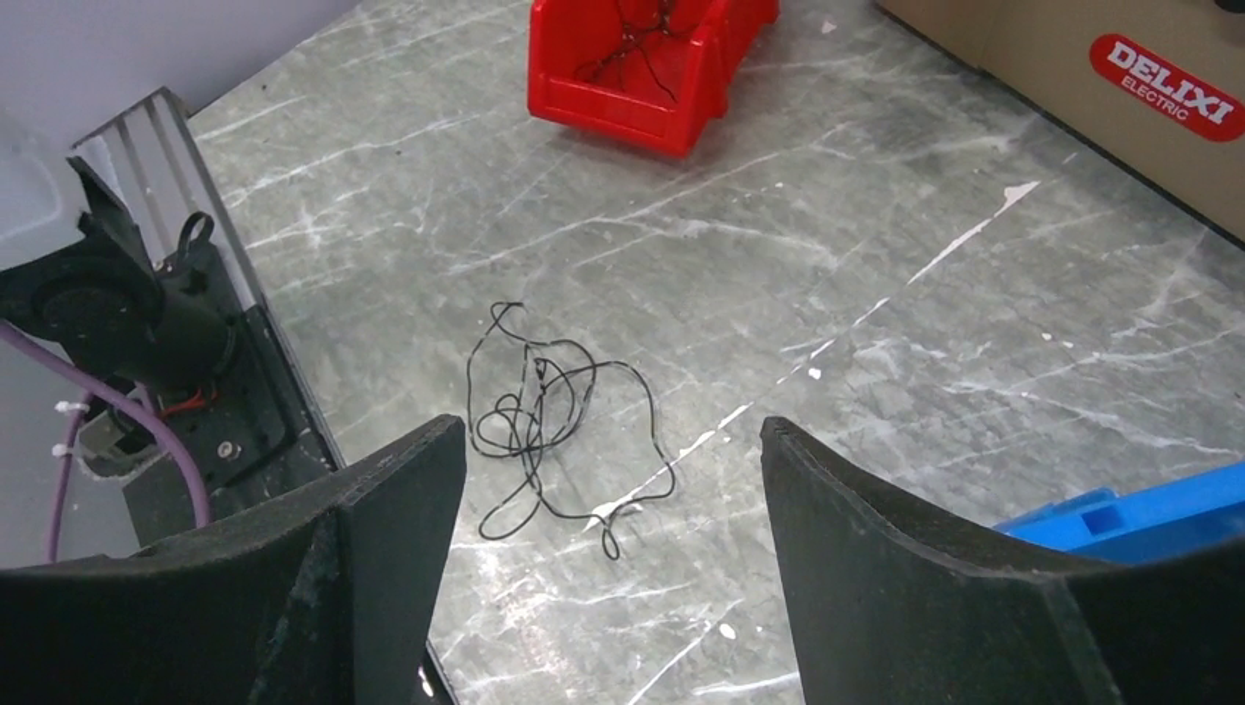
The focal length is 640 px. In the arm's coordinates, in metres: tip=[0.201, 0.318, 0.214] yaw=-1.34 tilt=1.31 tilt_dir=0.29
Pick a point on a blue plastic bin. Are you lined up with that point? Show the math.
Blue plastic bin: pixel (1169, 520)
Spot straight below the gripper: (706, 546)
Offset right in the image ≈ 0.158 m
Offset up in the image ≈ -0.011 m (measured in the arm's xy plane; from this camera angle, the point appears above the landing spot)
Image right, in the arm's axes = (cos(yaw), sin(yaw)) = (cos(-1.34), sin(-1.34)) = (0.229, -0.973)
Image up, in the arm's axes = (-sin(yaw), cos(yaw)) = (0.973, 0.229)
Move = offset right × image right + offset up × image up = 0.158 × (0.229, -0.973) + (-0.011) × (0.973, 0.229) = (0.025, -0.156) m
Target = tip + move = (0.201, 0.318) + (0.025, -0.156) = (0.226, 0.162) m
Length of the move = √(0.025² + (-0.156)²) = 0.158 m
Lined up (within 0.02 m)? 0.158 ≥ 0.02, so no
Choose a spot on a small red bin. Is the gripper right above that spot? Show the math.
Small red bin: pixel (633, 66)
Spot straight below the gripper: (706, 546)
Offset right in the image ≈ -0.037 m
Offset up in the image ≈ 0.334 m
Image right, in the arm's axes = (cos(yaw), sin(yaw)) = (cos(-1.34), sin(-1.34)) = (0.229, -0.973)
Image up, in the arm's axes = (-sin(yaw), cos(yaw)) = (0.973, 0.229)
Move = offset right × image right + offset up × image up = -0.037 × (0.229, -0.973) + 0.334 × (0.973, 0.229) = (0.317, 0.112) m
Target = tip + move = (0.201, 0.318) + (0.317, 0.112) = (0.518, 0.430) m
Length of the move = √(0.317² + 0.112²) = 0.336 m
Lined up (within 0.02 m)? 0.336 ≥ 0.02, so no
